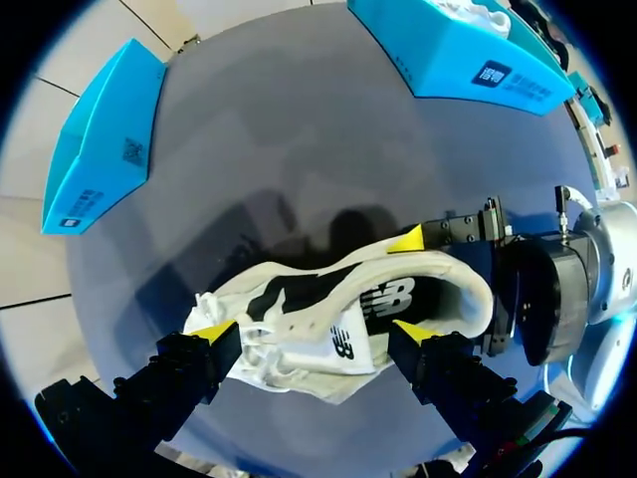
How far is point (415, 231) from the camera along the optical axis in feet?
0.50

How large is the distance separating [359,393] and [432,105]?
389mm

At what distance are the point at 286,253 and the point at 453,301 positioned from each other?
0.17m

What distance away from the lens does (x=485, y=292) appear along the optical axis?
99mm

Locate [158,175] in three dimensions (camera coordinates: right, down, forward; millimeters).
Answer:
(-239, -104, 242)

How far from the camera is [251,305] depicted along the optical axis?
0.16 metres

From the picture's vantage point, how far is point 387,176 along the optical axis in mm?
212

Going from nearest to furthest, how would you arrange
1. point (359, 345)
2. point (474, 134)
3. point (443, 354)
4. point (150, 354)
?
1. point (443, 354)
2. point (359, 345)
3. point (474, 134)
4. point (150, 354)

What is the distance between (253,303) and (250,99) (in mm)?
256

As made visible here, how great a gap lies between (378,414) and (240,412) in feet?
0.68

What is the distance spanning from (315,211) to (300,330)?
13.3 centimetres

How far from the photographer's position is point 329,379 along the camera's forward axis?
0.419ft

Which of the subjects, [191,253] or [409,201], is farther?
[191,253]

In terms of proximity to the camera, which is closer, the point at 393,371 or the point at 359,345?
the point at 359,345

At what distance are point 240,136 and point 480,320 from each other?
30.2cm

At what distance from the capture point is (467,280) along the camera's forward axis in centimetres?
10.7

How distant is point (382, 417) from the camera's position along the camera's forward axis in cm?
21.3

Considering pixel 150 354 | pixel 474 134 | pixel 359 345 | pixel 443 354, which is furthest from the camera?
pixel 150 354

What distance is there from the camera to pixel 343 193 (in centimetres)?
21.7

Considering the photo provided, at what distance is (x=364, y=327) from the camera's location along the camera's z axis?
12.2cm

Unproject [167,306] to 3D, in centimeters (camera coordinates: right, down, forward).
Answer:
(-21.7, 9.1, 24.2)

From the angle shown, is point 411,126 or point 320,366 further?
point 411,126

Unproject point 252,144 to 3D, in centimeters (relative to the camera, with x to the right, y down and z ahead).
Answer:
(-7.7, -12.0, 22.6)
